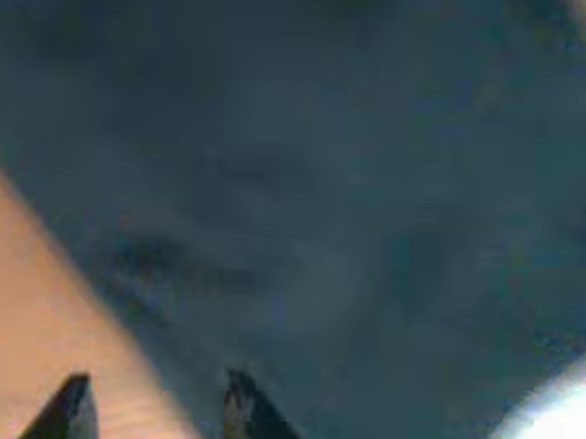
From the lens, pixel column 198, row 436 is about 8.8in away.
From the lens, pixel column 527, row 418 is about 11.0in away.
From the lens, pixel column 49, row 242 is about 7.9in away.
From the lens, pixel column 184, row 244 is about 8.7in away.
From the lens, pixel column 124, row 418 is about 8.4in away.
From the lens, pixel column 217, row 12 is about 8.7in away.
Looking through the camera, pixel column 323, row 209 is about 9.5in away.
